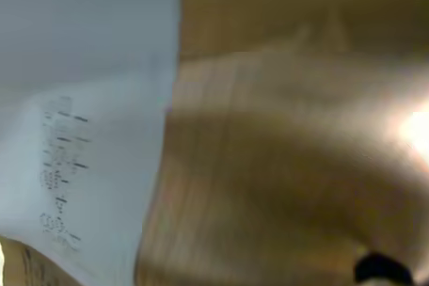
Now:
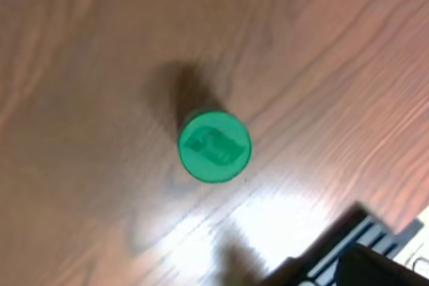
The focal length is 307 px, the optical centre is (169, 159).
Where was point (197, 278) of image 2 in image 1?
out of view
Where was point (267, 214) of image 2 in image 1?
out of view
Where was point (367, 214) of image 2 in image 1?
out of view
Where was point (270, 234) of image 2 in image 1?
out of view
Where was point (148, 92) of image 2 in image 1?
out of view
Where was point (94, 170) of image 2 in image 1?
out of view
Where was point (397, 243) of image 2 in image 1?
out of view
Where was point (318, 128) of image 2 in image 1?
out of view
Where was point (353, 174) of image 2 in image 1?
out of view
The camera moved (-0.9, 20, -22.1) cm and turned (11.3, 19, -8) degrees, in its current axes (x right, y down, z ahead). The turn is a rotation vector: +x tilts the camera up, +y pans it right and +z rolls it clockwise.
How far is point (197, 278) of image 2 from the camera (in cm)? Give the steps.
Match in image 1: out of view, so can't triangulate
Depth by eye ~ 39.1 cm
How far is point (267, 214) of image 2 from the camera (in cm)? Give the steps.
Match in image 1: out of view, so can't triangulate
Depth by eye ~ 36.9 cm
